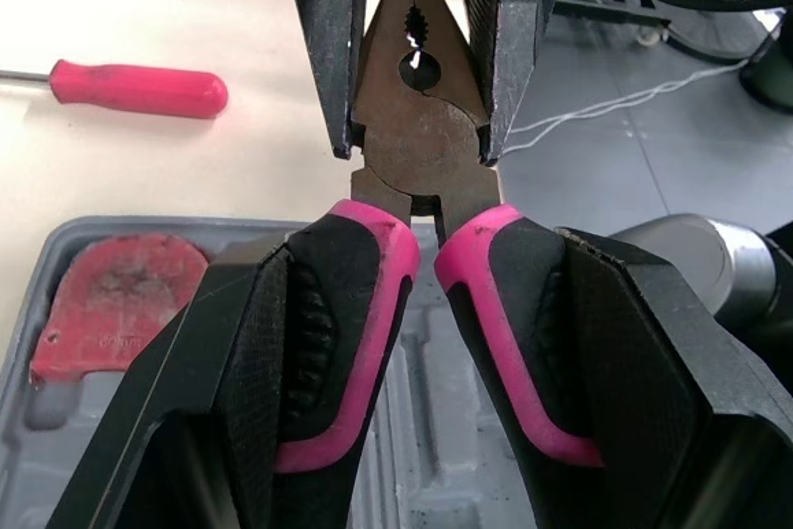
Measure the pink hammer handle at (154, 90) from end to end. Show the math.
Physical span ≈ 8.8 cm
Edge pixels: (49, 79), (226, 98)
Span in the image = √((226 - 49)² + (98 - 79)²) = 178 px
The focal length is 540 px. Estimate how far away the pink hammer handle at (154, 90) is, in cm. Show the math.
Distance = focal length · physical span / span in the image = 540 · 8.8 / 178 = 26.7 cm
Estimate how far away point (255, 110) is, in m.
0.299
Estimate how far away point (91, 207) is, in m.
0.246
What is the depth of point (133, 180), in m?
0.258
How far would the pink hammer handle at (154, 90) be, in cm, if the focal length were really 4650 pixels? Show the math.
Distance = focal length · physical span / span in the image = 4650 · 8.8 / 178 = 229.9 cm
